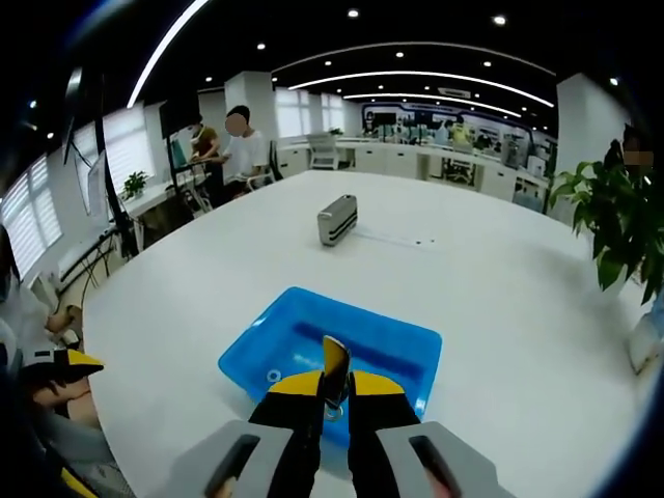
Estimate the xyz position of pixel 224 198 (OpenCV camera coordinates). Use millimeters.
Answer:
(-1161, -685, 2028)

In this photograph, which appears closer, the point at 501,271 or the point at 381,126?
the point at 501,271

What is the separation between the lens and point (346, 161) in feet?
8.916

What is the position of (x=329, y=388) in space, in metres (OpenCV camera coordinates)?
(-0.003, 0.060, 0.094)

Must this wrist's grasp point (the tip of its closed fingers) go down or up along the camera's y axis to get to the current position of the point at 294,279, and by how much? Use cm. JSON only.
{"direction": "up", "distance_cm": 3.7}

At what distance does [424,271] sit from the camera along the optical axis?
33.4cm

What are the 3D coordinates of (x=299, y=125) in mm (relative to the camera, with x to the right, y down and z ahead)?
(-843, -3277, 4384)

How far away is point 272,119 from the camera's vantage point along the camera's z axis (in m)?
3.142

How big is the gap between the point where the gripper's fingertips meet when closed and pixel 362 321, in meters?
0.084

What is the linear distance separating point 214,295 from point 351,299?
0.216 meters

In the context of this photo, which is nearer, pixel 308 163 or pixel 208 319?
pixel 208 319

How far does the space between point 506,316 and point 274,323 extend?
309 mm

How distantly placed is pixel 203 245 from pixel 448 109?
5.876 metres

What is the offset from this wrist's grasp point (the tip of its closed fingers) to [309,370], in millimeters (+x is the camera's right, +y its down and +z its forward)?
(-30, 48, 79)

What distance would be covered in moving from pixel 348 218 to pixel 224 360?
1.118 feet

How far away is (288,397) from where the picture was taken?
2.85 inches

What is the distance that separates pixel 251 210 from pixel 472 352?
0.643 m

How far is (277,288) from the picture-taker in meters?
0.319

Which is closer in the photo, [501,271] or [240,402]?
[240,402]

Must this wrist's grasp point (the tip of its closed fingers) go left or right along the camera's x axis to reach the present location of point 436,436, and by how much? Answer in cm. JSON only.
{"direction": "right", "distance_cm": 2.7}

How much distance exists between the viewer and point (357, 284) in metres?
0.318

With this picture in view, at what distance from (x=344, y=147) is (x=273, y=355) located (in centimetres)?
267.7

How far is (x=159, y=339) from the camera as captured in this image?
0.230 m

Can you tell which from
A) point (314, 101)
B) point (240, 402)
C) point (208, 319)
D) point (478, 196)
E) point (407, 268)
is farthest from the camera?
point (314, 101)

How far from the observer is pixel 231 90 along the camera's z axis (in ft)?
8.373

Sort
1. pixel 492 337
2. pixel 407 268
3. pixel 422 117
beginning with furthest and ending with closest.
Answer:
pixel 422 117 > pixel 407 268 > pixel 492 337

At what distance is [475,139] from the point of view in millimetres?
3610
